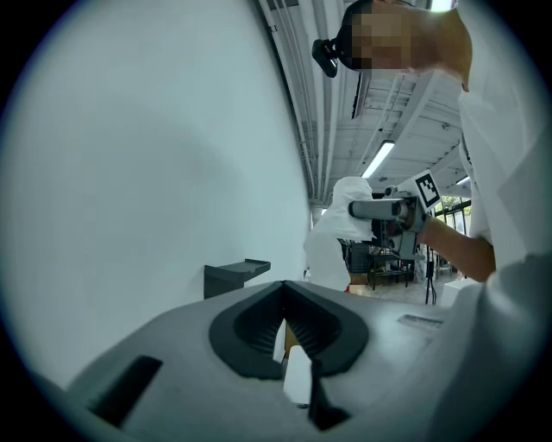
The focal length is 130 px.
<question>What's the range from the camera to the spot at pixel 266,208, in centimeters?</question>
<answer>The depth of the spot at pixel 266,208 is 60.5 centimeters.</answer>
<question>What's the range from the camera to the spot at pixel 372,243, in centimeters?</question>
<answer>The depth of the spot at pixel 372,243 is 23.5 centimeters.</answer>
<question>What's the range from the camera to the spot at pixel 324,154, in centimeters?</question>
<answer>The depth of the spot at pixel 324,154 is 236.2 centimeters.</answer>
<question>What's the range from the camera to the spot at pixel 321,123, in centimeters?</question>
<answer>The depth of the spot at pixel 321,123 is 127.8 centimeters.</answer>
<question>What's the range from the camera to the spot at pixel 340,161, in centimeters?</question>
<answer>The depth of the spot at pixel 340,161 is 254.0 centimeters.</answer>
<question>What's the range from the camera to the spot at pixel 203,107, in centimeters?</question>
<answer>The depth of the spot at pixel 203,107 is 22.2 centimeters.</answer>
